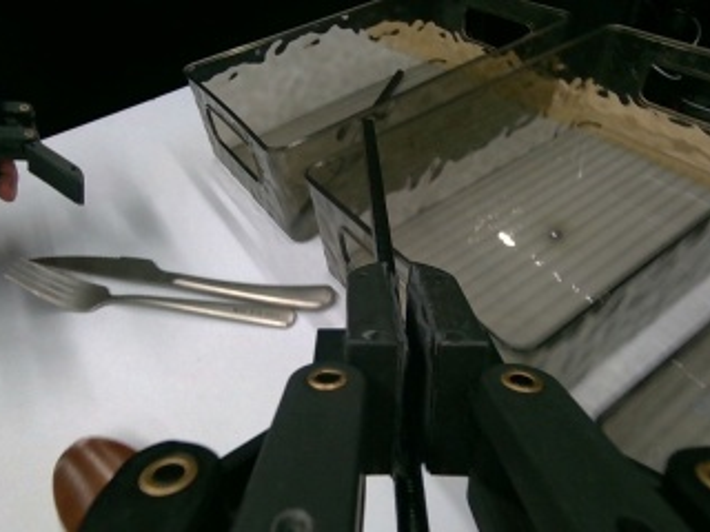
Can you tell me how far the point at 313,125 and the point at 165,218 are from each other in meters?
0.155

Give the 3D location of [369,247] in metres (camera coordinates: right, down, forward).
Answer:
(0.007, -0.009, 0.226)

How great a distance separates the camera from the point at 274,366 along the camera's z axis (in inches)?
10.43

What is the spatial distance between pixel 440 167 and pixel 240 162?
143mm

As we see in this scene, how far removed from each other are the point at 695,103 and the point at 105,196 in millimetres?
444

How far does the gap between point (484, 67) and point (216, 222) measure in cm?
22.1

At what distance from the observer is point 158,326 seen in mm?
294

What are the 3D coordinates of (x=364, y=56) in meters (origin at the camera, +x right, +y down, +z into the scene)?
(0.009, -0.197, 0.453)

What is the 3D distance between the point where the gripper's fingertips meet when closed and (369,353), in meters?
0.041

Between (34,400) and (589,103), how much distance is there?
1.406ft

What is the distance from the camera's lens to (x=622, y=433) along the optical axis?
0.219m

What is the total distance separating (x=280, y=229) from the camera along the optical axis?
344 millimetres

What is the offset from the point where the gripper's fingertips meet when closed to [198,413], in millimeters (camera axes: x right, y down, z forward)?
(-89, 71, 138)

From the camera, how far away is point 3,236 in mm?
377

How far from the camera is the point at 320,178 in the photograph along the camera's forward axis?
0.264 m

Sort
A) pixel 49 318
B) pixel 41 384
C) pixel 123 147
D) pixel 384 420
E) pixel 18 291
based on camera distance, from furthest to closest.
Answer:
pixel 123 147 → pixel 18 291 → pixel 49 318 → pixel 41 384 → pixel 384 420

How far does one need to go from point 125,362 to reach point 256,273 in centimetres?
9.4

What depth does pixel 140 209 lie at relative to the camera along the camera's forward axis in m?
0.380

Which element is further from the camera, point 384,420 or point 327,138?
point 327,138

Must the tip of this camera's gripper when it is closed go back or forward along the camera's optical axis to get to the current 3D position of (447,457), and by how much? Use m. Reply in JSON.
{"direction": "back", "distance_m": 0.036}

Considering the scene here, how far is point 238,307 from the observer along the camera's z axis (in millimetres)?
293

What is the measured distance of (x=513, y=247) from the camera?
1.003 ft

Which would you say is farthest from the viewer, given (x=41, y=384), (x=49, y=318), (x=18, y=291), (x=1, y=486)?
(x=18, y=291)

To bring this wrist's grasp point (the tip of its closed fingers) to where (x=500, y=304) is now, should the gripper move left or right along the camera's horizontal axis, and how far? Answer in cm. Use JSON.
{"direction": "right", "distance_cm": 7.6}

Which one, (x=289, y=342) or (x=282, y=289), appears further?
(x=282, y=289)

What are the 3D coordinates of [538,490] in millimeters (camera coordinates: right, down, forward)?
(19, 24, 51)

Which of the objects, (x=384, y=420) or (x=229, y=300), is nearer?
(x=384, y=420)
